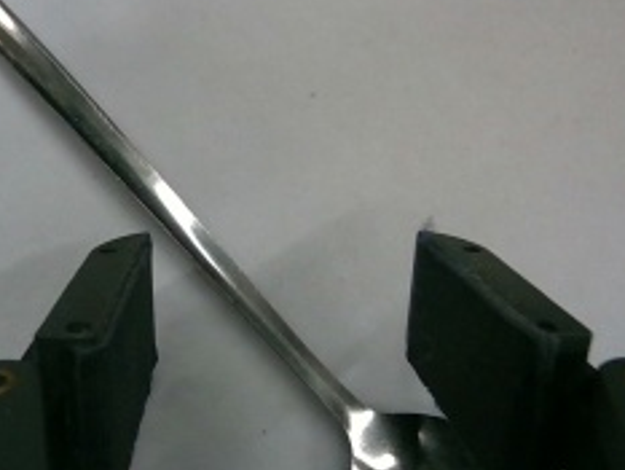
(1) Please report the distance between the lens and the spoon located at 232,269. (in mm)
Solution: From the lens, the spoon located at 232,269 is about 122 mm away.
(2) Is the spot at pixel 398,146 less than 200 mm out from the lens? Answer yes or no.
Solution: Yes.
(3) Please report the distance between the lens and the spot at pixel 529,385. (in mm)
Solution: In camera coordinates, the spot at pixel 529,385 has a depth of 73 mm.
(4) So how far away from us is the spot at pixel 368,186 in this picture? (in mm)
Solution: The distance between the camera and the spot at pixel 368,186 comes out to 138 mm.
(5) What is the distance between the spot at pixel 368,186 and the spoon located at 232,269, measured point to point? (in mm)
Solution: The 3D distance between the spot at pixel 368,186 and the spoon located at 232,269 comes to 38 mm.
